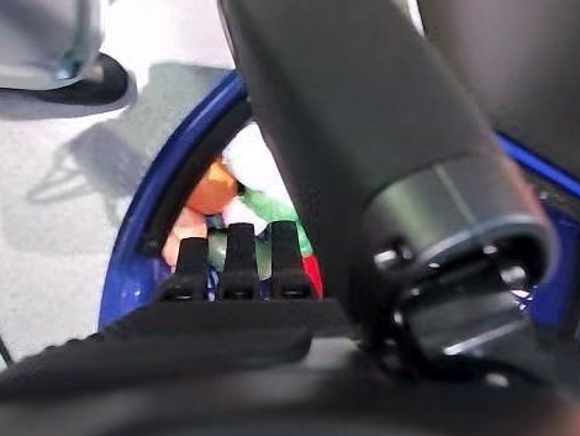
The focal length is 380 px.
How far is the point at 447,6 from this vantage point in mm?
535

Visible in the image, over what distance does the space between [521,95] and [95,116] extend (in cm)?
55.4

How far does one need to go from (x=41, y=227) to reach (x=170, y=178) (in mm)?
390

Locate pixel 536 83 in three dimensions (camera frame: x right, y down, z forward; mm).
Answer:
(295, -162, 452)

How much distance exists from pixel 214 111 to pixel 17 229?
42.9 centimetres

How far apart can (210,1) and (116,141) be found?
22.4cm

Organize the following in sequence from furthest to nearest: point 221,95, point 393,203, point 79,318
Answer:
point 79,318 → point 221,95 → point 393,203

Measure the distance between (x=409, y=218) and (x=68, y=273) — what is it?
0.586 m

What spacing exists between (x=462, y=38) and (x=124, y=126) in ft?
1.621

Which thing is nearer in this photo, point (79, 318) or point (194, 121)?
point (194, 121)

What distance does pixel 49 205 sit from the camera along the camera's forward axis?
0.495 meters

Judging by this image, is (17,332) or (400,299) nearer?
(400,299)

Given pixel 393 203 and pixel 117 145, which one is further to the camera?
pixel 117 145

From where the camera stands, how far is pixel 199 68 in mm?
498

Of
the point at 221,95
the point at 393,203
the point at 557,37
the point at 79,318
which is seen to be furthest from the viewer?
the point at 79,318

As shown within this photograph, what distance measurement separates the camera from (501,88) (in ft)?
1.667

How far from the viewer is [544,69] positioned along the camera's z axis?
0.432 m

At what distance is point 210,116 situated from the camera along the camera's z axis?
214 millimetres

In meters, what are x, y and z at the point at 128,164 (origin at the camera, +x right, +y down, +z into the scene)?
(-0.225, -0.074, 0.512)

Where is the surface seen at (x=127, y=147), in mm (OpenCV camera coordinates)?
(-223, -97, 504)

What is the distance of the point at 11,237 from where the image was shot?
490 millimetres

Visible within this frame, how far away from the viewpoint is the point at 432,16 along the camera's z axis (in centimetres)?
57.4

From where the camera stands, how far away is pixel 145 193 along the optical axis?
21.8cm
